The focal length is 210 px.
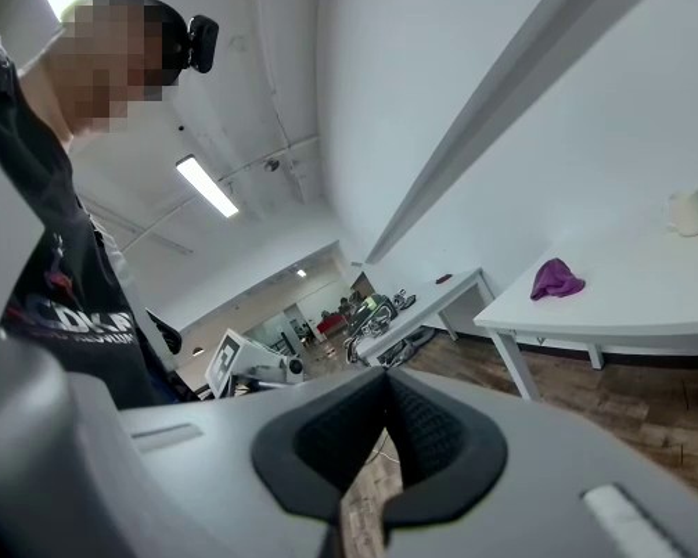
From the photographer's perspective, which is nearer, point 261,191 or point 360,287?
point 261,191

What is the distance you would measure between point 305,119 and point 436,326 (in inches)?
117.35

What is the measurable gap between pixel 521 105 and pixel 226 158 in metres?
2.86

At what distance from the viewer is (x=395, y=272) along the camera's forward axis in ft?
9.30

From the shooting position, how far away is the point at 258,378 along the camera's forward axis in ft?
0.71

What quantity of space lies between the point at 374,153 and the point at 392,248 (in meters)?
1.26

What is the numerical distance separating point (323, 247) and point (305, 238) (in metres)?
0.37

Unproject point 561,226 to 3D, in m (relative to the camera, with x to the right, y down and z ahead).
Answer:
(0.886, -0.215, 0.593)

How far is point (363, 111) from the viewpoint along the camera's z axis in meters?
1.28

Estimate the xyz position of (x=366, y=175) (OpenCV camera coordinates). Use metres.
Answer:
(0.138, -0.958, 1.799)

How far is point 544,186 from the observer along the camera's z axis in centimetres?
58.3

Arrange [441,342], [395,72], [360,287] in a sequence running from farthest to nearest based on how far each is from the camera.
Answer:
[360,287]
[441,342]
[395,72]

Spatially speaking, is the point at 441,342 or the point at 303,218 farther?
the point at 303,218

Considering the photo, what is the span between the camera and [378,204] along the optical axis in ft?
6.19

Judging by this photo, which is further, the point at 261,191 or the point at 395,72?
the point at 261,191

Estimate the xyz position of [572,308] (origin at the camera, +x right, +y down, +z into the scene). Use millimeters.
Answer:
(482, 74, 302)

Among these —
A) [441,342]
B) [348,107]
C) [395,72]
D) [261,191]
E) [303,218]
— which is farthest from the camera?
[303,218]

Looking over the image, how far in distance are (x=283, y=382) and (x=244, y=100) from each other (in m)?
2.54

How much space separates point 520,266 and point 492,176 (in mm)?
524

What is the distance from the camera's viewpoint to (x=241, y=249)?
3737mm

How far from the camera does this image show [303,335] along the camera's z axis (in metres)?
5.24

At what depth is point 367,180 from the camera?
183.9 centimetres

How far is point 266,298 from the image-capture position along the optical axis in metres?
5.32
